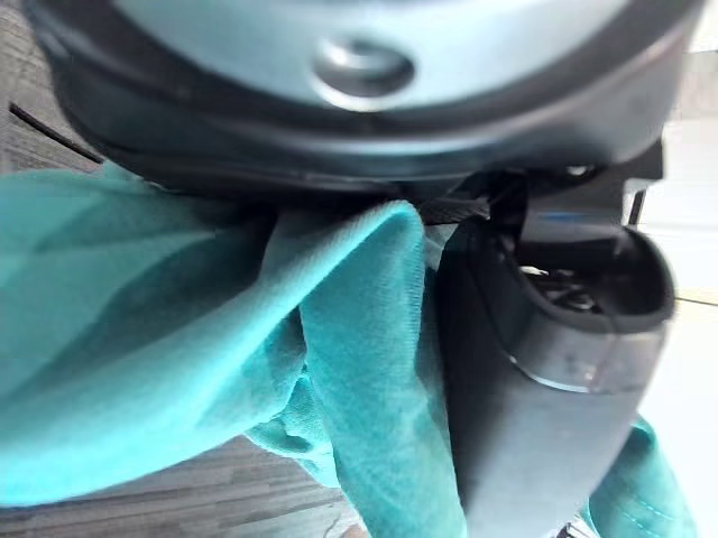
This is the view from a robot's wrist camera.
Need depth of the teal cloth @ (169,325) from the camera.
6.0 centimetres

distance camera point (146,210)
6.3 centimetres

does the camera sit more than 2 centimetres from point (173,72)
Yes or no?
yes

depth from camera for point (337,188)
5.8 centimetres

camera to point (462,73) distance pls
4.5 centimetres

